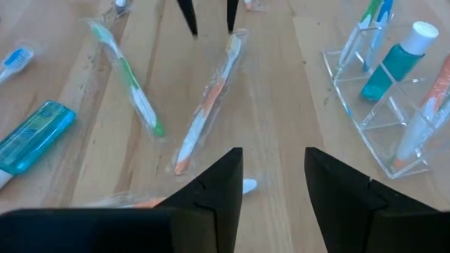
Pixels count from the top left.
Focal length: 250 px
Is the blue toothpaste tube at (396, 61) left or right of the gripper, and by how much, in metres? right: 0.130 m
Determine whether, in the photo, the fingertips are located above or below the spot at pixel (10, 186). above
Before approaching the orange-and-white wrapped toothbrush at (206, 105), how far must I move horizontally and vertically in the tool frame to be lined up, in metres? left: 0.058 m, down: 0.033 m
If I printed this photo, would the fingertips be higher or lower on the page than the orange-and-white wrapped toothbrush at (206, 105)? lower
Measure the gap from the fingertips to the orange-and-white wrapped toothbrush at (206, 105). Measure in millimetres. 177 mm
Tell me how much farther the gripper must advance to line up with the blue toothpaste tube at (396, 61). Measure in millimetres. 146 mm
